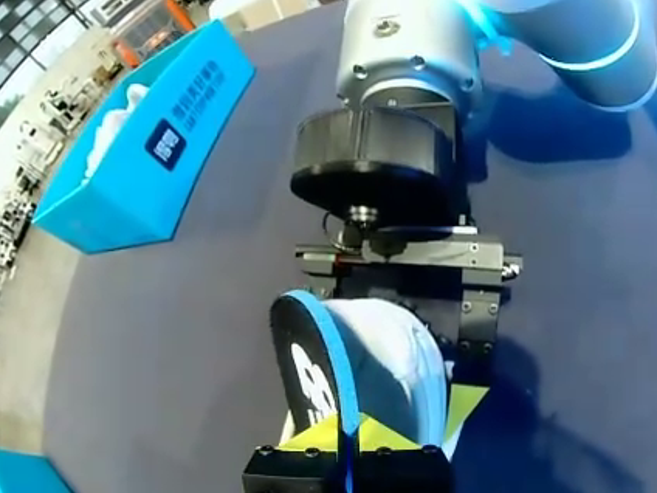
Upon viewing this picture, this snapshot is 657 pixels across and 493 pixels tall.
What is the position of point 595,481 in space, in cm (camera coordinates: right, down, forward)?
(17.4, 14.6, 11.5)

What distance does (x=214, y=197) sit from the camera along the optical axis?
1.287ft

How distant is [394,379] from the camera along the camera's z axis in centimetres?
11.2

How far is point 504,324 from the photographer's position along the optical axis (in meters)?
0.198

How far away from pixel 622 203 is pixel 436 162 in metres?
0.222

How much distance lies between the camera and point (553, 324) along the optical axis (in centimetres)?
18.2

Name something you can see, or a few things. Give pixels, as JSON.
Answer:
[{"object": "insole", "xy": [302, 361]}]

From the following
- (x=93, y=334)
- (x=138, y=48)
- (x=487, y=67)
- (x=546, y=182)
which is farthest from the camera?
(x=138, y=48)

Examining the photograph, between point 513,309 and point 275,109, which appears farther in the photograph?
point 275,109

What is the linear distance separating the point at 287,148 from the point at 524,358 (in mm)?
331

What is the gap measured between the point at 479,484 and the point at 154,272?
411 millimetres

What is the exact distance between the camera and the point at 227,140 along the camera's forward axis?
1.487 feet

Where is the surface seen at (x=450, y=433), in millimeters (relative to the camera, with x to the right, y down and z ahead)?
(61, 93, 137)

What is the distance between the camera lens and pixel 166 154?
38.0 cm

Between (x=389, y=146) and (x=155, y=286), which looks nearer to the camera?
(x=389, y=146)

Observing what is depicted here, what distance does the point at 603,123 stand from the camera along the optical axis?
235 mm

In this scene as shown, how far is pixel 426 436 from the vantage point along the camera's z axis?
0.111 m

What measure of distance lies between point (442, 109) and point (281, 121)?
30.5 centimetres
